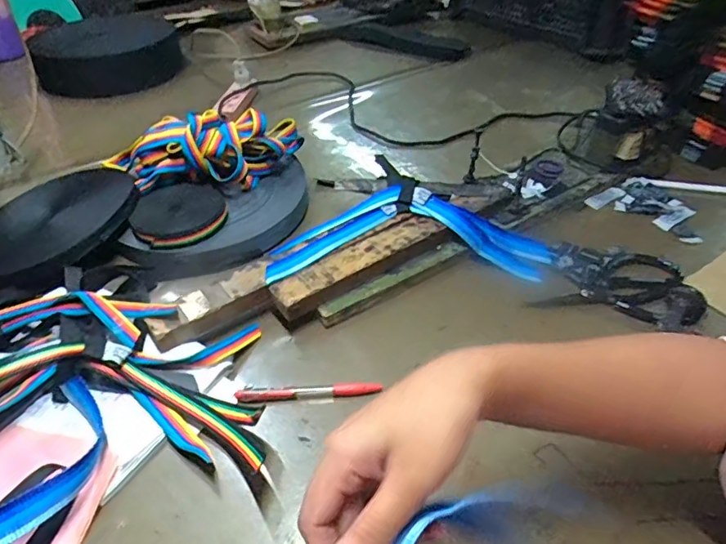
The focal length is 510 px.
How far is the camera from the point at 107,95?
1085 millimetres

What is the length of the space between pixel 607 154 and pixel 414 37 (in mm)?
634

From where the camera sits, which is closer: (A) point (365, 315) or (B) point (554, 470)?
(B) point (554, 470)

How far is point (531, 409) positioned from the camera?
0.30 meters

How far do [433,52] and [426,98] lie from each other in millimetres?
150

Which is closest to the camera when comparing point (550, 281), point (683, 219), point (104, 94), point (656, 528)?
point (656, 528)

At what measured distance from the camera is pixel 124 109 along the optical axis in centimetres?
110.1

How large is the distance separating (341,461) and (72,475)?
0.872 ft

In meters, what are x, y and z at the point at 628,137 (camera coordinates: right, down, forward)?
(0.368, -0.186, 0.700)

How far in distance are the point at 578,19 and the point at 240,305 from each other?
3.295 feet

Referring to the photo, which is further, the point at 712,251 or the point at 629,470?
the point at 712,251

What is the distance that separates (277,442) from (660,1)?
2.547 feet

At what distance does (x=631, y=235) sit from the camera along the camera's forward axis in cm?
63.6

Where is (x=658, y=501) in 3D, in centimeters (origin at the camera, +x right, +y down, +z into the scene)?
(23.3, 18.1, 39.9)

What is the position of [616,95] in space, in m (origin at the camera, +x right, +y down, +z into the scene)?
(0.344, -0.239, 0.685)

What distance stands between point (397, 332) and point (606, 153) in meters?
0.43

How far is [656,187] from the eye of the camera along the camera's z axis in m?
0.71

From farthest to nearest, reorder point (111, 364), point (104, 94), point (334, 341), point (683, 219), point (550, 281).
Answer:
point (104, 94) > point (683, 219) > point (550, 281) > point (334, 341) > point (111, 364)

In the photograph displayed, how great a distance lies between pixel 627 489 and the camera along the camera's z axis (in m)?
0.41

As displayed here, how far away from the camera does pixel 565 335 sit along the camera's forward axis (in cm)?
53.9

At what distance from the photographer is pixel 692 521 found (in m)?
0.39

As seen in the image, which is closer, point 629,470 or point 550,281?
point 629,470

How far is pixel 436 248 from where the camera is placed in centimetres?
58.7
